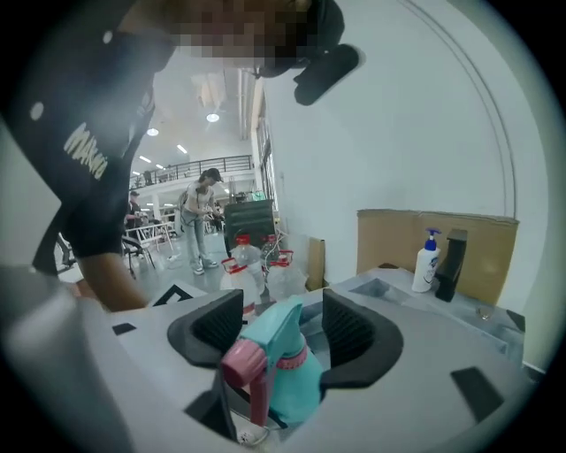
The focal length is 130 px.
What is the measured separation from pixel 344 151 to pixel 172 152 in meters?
6.70

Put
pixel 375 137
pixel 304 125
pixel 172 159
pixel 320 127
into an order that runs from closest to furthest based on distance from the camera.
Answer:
pixel 375 137 → pixel 320 127 → pixel 304 125 → pixel 172 159

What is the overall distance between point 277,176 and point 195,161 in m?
4.95

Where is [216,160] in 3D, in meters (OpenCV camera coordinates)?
(-3.105, -2.912, 5.701)

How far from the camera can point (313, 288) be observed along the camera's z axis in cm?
117.6

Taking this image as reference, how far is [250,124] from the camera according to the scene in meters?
5.40

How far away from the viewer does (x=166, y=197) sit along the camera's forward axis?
192.11 inches

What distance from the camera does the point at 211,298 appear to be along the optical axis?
0.08 meters

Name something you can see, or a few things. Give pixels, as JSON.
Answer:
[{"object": "pink trigger", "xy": [244, 366]}, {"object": "person", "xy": [196, 219]}, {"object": "soap pump bottle", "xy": [427, 257]}]

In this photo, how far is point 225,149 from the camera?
224.41 inches

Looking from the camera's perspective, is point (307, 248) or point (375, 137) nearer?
point (375, 137)

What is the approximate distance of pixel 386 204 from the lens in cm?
49.6

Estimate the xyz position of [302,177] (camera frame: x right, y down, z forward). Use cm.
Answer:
(21.2, -45.8, 133.8)

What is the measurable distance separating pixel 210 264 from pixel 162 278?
99.8cm

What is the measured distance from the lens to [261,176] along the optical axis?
20.031ft

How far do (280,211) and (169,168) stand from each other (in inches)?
225.83

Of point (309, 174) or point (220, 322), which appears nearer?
point (220, 322)

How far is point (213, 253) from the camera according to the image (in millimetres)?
3018
